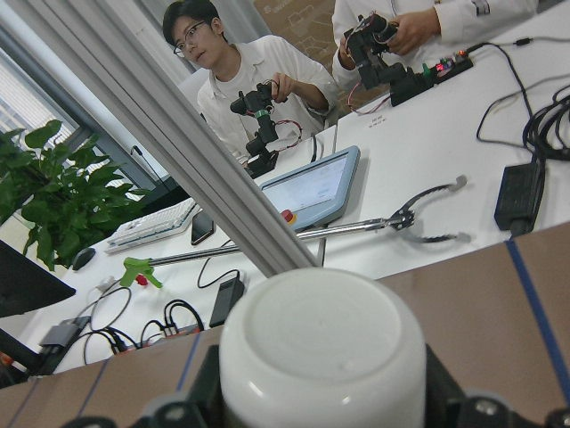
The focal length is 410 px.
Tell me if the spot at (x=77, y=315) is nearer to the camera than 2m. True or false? true
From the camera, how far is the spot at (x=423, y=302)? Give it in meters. 0.48m
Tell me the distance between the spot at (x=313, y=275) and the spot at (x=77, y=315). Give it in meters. 1.27m
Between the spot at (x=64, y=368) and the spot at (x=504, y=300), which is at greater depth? the spot at (x=64, y=368)
